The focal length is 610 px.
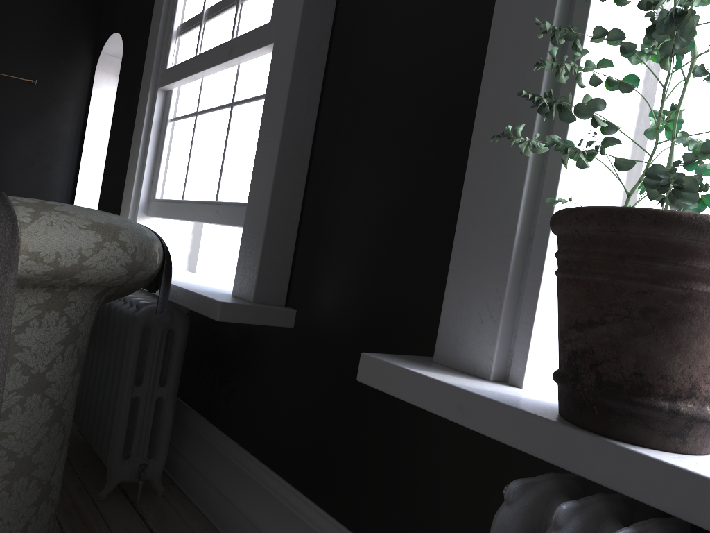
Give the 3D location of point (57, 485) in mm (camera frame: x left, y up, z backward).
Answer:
(930, -645, -1920)

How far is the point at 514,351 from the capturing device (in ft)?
4.26

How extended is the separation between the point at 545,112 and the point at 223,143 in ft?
7.05

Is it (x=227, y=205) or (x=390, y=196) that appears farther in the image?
(x=227, y=205)

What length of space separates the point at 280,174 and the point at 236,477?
1.17m

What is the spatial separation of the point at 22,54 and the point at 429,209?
4.73 meters

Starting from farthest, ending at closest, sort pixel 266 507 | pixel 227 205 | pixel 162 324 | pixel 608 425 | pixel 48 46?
pixel 48 46 → pixel 227 205 → pixel 162 324 → pixel 266 507 → pixel 608 425

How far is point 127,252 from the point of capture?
1629mm

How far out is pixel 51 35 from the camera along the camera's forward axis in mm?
5146

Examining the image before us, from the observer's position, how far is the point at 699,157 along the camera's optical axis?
3.74ft

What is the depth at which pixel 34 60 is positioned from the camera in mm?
5093

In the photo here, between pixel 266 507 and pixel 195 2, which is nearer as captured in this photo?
pixel 266 507

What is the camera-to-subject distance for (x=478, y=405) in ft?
3.66

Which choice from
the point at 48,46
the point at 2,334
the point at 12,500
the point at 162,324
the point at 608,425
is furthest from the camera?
the point at 48,46

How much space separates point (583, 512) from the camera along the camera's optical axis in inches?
35.4

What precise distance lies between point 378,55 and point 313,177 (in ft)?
1.58

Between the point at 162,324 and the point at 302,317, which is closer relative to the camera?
the point at 302,317

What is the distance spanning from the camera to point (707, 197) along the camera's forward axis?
1.03 metres

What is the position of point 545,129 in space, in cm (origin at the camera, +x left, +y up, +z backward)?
(-41, 32, -131)

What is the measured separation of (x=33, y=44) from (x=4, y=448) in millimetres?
4529

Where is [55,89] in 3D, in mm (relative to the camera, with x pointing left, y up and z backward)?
(2541, 1599, -5209)

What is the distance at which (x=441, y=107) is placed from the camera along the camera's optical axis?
68.2 inches

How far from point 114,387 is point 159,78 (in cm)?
184
